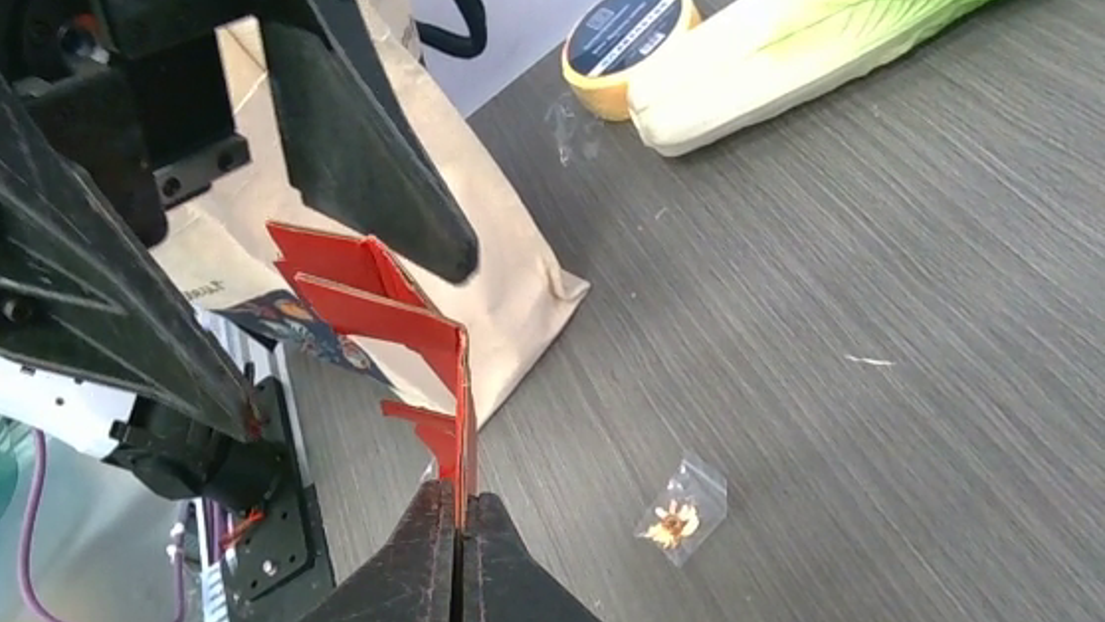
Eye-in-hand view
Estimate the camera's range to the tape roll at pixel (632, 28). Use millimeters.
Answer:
The tape roll at pixel (632, 28) sits about 583 mm away.
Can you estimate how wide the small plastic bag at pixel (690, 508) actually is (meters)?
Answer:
Somewhere near 0.035 m.
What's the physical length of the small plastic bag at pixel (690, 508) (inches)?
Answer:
My estimate is 2.1 in.
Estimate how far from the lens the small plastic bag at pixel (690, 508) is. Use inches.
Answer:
It's roughly 17.4 in from the lens.
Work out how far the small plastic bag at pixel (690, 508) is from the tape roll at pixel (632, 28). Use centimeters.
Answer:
The distance is about 37.2 cm.
